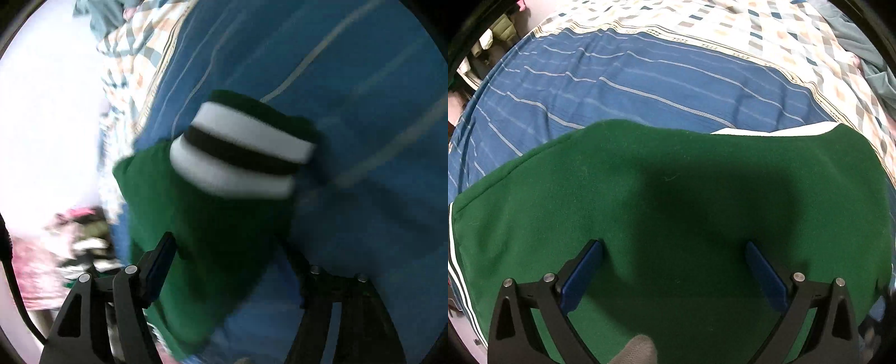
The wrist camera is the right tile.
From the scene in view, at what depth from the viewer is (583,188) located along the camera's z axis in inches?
4.51

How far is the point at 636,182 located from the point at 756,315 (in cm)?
13.1

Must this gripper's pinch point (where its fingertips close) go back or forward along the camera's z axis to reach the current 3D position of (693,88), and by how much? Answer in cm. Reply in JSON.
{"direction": "forward", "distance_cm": 7.1}

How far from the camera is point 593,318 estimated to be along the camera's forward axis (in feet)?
0.316

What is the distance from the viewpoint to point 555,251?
10.7 centimetres

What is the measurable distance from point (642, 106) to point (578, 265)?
0.632ft

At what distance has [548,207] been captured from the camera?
0.373ft

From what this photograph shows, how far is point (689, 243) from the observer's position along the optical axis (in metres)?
0.104

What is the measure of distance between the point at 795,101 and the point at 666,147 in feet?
0.750

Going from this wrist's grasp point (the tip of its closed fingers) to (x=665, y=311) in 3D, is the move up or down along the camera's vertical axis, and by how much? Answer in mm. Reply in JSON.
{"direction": "down", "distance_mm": 48}

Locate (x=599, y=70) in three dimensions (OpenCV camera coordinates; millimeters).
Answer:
(-124, -202, 217)

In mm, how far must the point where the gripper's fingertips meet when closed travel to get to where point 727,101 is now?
177

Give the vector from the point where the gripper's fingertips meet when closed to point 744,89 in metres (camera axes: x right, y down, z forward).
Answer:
(0.101, -0.175, 0.065)

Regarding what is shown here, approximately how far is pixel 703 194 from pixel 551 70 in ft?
1.302

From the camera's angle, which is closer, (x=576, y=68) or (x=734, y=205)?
(x=734, y=205)

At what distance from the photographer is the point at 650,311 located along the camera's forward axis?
3.78 inches

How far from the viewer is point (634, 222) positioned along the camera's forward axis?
108 millimetres

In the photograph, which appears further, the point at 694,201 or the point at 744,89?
the point at 744,89

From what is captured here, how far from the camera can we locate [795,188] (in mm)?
104

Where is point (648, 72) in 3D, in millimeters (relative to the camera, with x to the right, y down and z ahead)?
(-36, -174, 210)

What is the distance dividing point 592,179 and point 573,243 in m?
0.050

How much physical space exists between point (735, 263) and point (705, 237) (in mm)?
28

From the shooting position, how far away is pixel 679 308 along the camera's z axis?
0.095 metres

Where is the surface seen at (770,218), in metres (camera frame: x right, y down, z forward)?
(0.067, 0.020, 0.103)

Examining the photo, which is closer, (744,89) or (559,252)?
(559,252)
